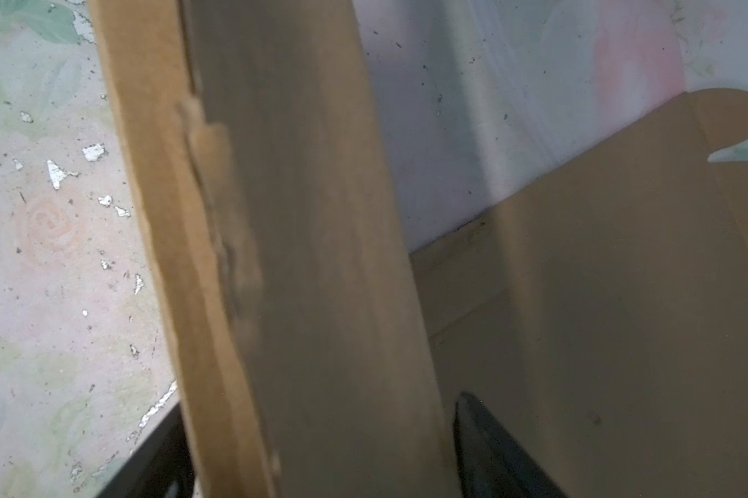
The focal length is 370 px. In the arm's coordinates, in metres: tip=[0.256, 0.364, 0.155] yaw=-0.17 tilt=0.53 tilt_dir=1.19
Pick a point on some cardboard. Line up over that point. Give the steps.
Cardboard: at (630, 304)
Where the gripper would land: (288, 300)
Gap right in the picture ≈ 0.243 m
Gap up in the picture ≈ -0.009 m
Picture right, in the arm's axes = (cos(yaw), sin(yaw)) = (cos(-0.17), sin(-0.17)) = (0.986, -0.169)
Picture up, in the arm's axes = (-sin(yaw), cos(yaw)) = (0.169, 0.986)
Move = gap right × picture right + gap up × picture up = 0.243 × (0.986, -0.169) + (-0.009) × (0.169, 0.986) = (0.238, -0.050) m
Target = tip + move = (0.256, 0.364) + (0.238, -0.050) = (0.494, 0.314) m
Distance to move = √(0.238² + (-0.050)²) = 0.243 m
Already lined up (within 0.02 m)? 0.243 ≥ 0.02, so no
